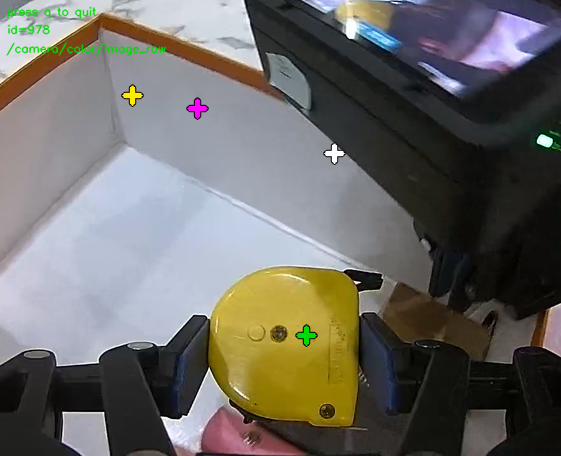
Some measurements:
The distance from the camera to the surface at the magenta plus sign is 10 inches.
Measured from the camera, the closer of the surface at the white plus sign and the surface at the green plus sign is the surface at the green plus sign.
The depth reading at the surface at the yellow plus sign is 11 inches.
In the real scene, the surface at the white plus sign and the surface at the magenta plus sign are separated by 3 inches, point to point.
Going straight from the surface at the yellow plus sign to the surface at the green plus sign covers 8 inches.
